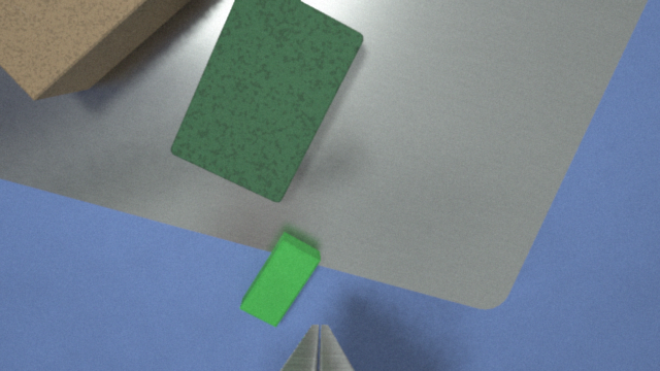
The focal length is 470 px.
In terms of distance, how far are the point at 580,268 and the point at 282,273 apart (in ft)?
0.597

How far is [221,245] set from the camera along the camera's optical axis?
27.8 centimetres

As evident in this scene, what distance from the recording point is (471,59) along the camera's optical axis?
0.251m

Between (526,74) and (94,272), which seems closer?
(526,74)

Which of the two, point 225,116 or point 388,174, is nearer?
point 225,116

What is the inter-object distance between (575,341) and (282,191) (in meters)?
0.218

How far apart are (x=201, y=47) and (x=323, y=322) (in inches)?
6.95

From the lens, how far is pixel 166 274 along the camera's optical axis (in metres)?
0.283

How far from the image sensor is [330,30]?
8.61 inches

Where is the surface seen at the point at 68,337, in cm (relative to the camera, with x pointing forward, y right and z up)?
(29.3, -16.3, -9.5)

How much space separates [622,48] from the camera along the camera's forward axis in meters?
0.251

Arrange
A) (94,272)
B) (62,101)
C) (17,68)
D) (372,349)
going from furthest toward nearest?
(372,349) > (94,272) > (62,101) > (17,68)

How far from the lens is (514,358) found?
307 millimetres

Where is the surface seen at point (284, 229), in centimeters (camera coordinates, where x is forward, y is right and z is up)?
(27.6, -2.7, -2.6)

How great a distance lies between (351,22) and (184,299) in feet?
0.620

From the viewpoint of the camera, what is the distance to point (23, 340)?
0.962ft

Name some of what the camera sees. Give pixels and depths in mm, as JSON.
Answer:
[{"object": "block", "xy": [281, 279], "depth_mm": 269}, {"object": "sponge", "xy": [265, 93], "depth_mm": 226}]

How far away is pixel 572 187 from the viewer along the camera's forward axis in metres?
0.274
